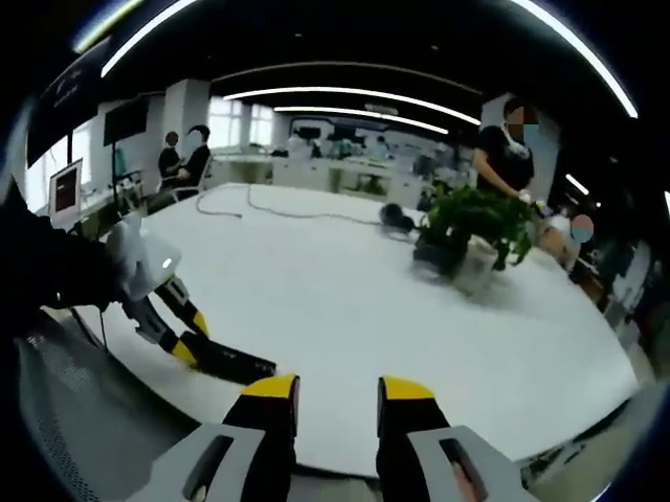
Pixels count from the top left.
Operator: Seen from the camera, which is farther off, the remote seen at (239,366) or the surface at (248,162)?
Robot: the surface at (248,162)
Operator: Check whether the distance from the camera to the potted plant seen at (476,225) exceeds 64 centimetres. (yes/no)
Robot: no
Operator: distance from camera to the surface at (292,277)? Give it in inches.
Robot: 18 inches
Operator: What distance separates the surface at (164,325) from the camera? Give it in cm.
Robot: 20 centimetres
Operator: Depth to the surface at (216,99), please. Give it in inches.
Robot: 118 inches
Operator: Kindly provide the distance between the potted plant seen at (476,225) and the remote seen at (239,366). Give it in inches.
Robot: 22 inches
